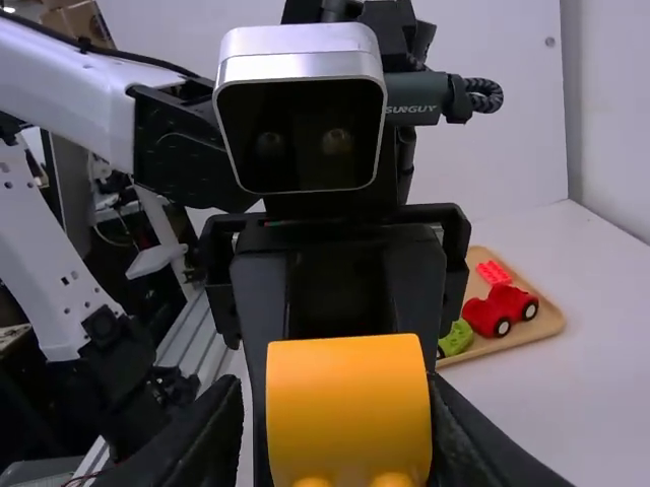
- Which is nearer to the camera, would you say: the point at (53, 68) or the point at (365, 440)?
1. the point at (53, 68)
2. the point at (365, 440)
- 2
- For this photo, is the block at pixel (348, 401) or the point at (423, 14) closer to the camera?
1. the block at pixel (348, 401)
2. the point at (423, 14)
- 1
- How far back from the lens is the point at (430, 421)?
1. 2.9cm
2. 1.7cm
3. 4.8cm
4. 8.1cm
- 4
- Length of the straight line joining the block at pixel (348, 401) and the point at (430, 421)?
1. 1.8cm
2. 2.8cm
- 1
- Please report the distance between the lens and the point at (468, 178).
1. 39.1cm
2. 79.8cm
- 2
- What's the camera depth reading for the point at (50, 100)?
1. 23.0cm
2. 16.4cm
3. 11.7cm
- 1
